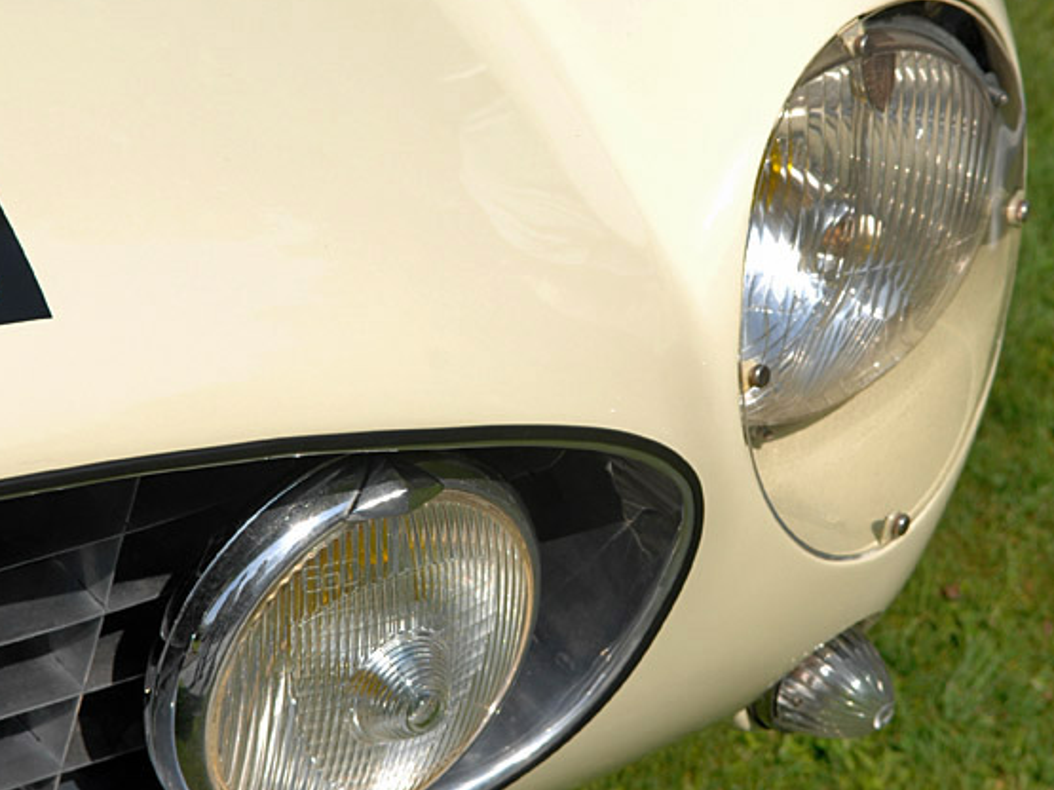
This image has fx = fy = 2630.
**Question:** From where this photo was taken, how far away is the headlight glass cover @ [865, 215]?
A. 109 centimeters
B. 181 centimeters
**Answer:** A

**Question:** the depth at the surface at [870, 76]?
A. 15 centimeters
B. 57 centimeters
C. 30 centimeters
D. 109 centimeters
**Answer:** D

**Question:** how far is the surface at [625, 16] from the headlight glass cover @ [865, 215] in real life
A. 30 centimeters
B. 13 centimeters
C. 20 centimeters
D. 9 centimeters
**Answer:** B

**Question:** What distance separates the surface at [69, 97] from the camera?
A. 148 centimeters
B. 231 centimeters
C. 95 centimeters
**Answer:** C

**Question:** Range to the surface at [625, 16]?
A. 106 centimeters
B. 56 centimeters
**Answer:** A

